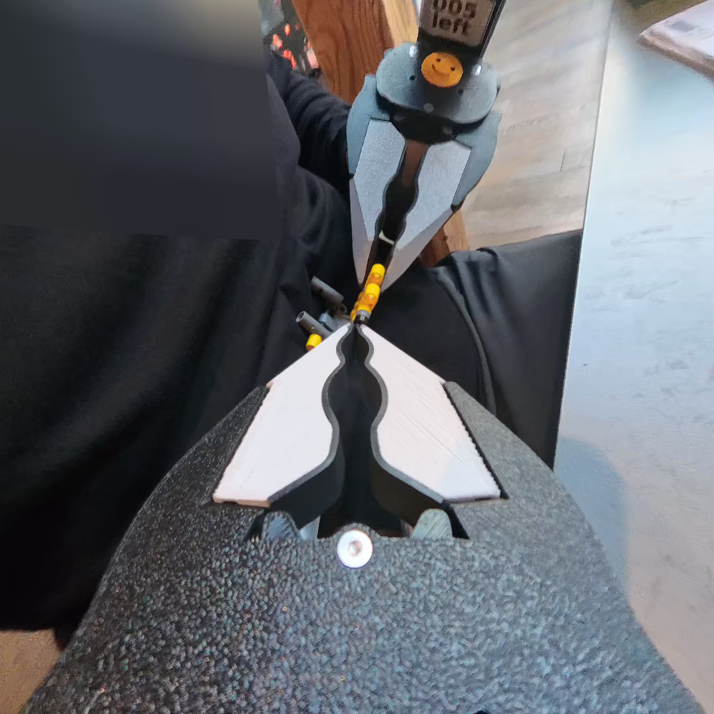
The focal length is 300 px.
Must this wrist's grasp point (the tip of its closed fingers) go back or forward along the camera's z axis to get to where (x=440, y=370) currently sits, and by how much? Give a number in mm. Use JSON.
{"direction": "forward", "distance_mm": 62}

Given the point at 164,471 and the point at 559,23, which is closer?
the point at 164,471

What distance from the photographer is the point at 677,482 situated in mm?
107

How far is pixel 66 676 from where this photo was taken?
41 millimetres

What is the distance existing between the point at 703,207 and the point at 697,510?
15.4 centimetres

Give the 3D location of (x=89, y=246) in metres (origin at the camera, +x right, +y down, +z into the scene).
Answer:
(-0.102, -0.042, 0.114)

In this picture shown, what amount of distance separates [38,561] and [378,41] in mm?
897

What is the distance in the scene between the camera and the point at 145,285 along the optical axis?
12.8 centimetres

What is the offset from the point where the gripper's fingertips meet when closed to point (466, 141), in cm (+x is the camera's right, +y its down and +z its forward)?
(6.7, -11.6, 2.8)

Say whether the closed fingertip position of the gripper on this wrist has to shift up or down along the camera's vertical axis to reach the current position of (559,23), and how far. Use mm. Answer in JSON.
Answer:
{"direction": "up", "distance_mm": 2074}

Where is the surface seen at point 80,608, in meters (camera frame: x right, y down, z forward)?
(-0.134, 0.122, 0.145)

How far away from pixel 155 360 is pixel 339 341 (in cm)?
7.8

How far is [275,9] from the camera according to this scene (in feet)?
10.00

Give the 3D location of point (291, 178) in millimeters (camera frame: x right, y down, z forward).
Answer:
(-47, -128, 215)

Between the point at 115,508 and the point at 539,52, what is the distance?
2786 millimetres

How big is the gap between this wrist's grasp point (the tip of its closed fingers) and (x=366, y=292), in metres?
0.02

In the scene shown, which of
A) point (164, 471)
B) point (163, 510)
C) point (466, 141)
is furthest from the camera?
point (466, 141)

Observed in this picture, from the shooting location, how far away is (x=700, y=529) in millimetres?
99

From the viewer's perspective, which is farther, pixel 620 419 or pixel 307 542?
pixel 620 419

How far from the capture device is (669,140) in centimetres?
18.7

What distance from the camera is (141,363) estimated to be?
123 millimetres

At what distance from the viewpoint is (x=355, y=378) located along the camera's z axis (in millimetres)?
177

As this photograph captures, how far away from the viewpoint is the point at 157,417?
126mm

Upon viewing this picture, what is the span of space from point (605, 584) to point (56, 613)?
0.724 feet

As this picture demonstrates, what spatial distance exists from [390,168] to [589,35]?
2.54 metres

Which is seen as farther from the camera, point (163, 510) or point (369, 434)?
point (369, 434)

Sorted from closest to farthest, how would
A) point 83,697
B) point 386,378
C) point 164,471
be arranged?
point 83,697 → point 386,378 → point 164,471
